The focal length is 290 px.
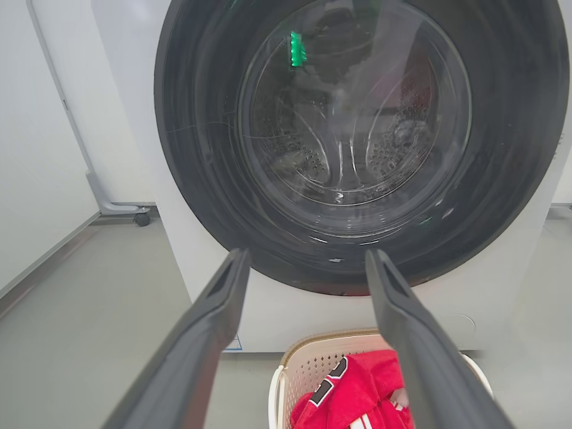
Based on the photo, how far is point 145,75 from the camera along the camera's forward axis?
0.374 m

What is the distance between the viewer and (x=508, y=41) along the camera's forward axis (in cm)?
27.0

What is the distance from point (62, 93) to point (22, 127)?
19.4 centimetres

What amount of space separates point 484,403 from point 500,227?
0.386 metres

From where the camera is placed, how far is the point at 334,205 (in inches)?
17.67

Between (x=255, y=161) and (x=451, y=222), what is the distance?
282mm

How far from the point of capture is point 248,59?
0.351 meters

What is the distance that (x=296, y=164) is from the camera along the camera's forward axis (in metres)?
0.433

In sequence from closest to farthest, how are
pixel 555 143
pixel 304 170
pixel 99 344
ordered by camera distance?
1. pixel 555 143
2. pixel 304 170
3. pixel 99 344

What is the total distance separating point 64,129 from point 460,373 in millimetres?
1191

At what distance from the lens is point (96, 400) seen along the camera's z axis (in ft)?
1.805

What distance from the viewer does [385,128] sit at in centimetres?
39.0

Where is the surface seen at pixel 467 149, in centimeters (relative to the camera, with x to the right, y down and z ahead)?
(22.6, -8.1, 34.4)

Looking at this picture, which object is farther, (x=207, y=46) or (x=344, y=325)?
(x=344, y=325)

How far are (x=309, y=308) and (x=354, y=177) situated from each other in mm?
245

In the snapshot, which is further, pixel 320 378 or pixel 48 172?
pixel 48 172

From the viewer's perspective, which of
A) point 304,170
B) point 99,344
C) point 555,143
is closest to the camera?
point 555,143

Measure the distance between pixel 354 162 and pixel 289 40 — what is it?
0.176 metres

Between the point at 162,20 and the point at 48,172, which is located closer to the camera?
the point at 162,20

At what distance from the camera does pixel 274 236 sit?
0.421 m

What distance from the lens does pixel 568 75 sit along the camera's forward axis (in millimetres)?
259

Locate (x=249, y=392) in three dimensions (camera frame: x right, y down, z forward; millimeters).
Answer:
(-68, 335, 535)

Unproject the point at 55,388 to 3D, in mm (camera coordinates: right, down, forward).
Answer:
(-454, 343, 577)
